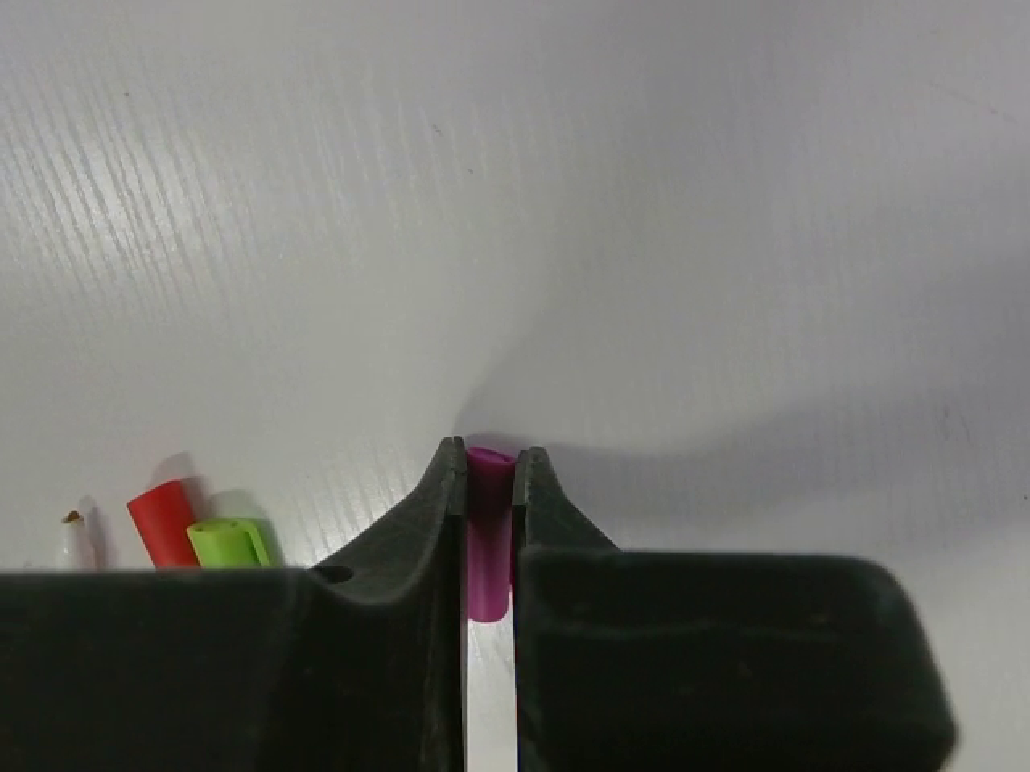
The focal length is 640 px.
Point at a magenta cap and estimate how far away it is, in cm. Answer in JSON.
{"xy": [491, 533], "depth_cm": 14.2}
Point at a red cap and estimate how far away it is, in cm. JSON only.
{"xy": [158, 521], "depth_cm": 14.7}
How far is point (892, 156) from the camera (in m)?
0.13
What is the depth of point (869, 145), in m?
0.13
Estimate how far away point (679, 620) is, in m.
0.03
